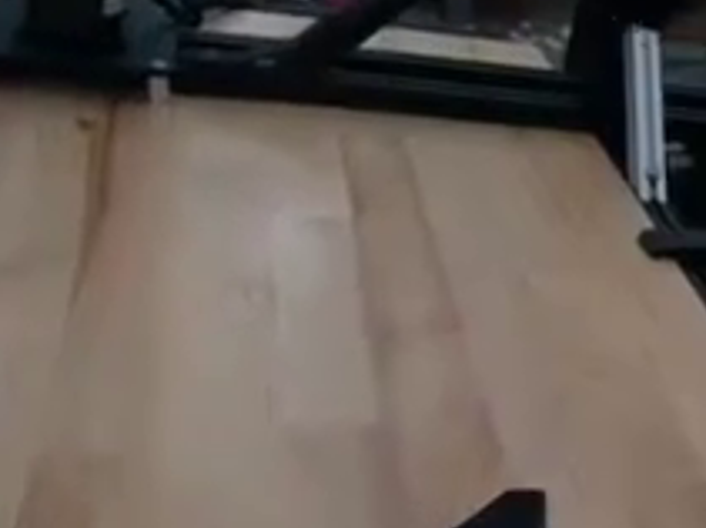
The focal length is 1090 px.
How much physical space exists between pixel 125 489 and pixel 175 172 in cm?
29.0

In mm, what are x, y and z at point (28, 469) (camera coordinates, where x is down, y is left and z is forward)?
(82, 124, 462)

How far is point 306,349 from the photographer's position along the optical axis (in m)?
0.553

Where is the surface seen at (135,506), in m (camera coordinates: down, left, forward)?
(0.095, 0.082, 0.446)

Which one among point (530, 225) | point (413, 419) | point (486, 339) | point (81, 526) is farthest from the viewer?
point (530, 225)

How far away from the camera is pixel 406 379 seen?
537 mm

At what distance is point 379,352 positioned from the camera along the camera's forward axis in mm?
556

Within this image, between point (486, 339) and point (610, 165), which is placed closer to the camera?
point (486, 339)

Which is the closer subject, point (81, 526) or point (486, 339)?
point (81, 526)

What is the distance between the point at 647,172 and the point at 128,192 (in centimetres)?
34.5

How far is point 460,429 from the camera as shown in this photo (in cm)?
50.5

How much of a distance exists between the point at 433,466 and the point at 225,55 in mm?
438

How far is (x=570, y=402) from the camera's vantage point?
531mm

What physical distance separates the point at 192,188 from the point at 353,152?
0.123m

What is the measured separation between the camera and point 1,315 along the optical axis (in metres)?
0.553

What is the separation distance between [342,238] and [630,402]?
0.671 feet

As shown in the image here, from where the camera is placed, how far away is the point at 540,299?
0.620 m

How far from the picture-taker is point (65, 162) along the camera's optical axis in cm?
70.0

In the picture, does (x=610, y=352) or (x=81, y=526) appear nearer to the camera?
(x=81, y=526)

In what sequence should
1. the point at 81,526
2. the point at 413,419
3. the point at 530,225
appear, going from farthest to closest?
the point at 530,225, the point at 413,419, the point at 81,526

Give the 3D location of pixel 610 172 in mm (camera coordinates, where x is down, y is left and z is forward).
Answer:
(-69, -189, 792)

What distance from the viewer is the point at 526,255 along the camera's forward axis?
66.4cm

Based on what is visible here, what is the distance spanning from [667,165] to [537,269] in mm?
247
